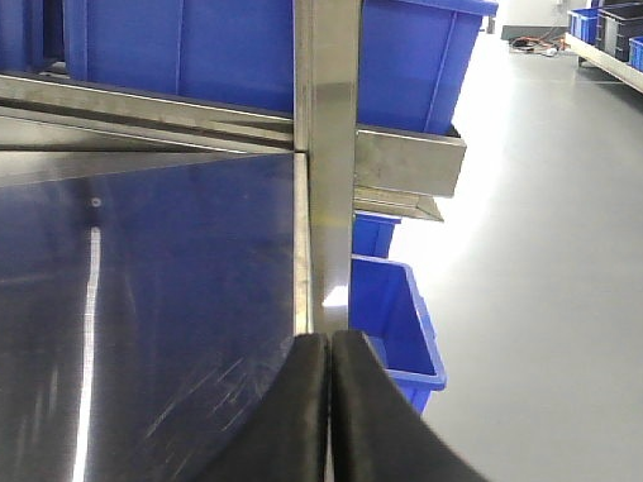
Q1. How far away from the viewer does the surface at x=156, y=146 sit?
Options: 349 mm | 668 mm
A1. 668 mm

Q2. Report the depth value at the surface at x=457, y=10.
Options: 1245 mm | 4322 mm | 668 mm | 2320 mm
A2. 668 mm

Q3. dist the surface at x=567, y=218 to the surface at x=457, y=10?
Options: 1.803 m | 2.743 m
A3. 1.803 m

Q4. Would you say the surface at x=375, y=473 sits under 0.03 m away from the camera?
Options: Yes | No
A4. No

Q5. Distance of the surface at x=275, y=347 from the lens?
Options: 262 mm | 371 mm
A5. 371 mm

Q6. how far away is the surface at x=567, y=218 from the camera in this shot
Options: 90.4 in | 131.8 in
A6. 90.4 in

